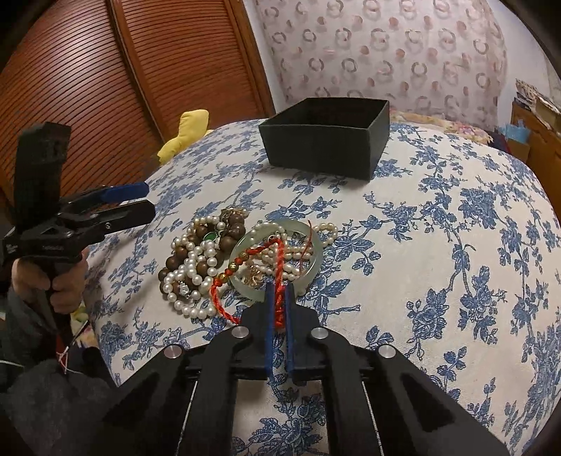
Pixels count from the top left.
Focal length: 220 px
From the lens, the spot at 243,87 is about 1066 millimeters away.
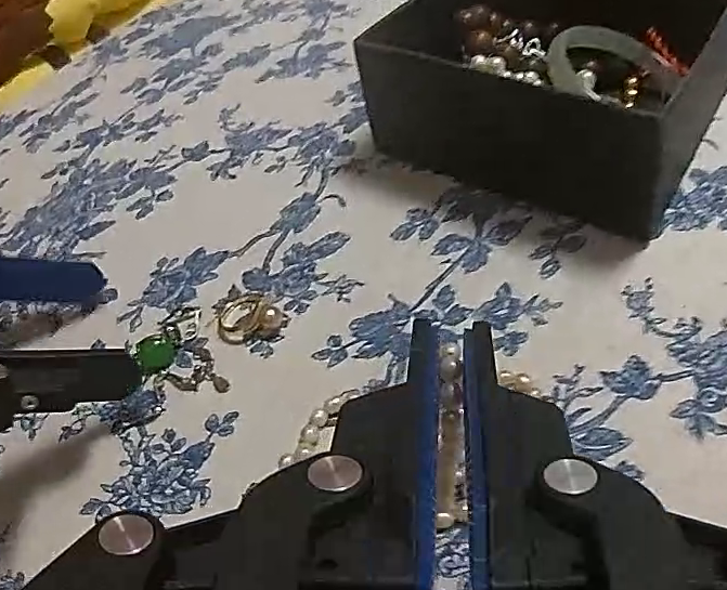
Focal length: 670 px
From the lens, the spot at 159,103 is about 364 millimeters away.
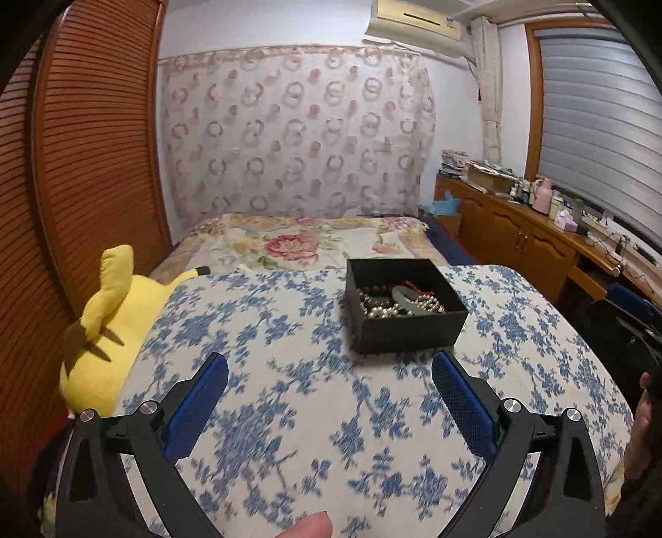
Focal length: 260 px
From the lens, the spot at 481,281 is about 424 millimeters away.
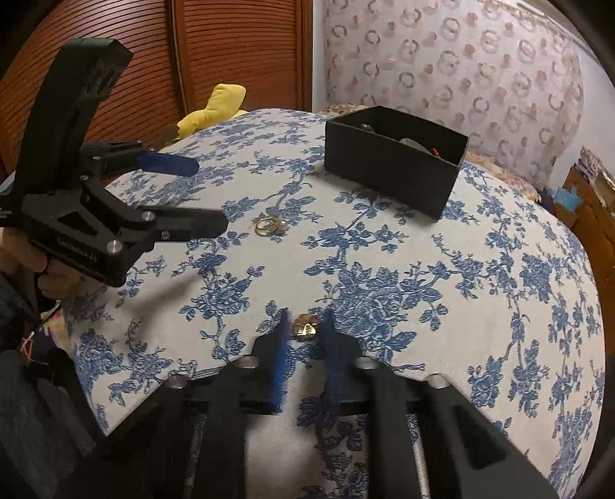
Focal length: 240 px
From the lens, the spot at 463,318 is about 127 millimeters away.
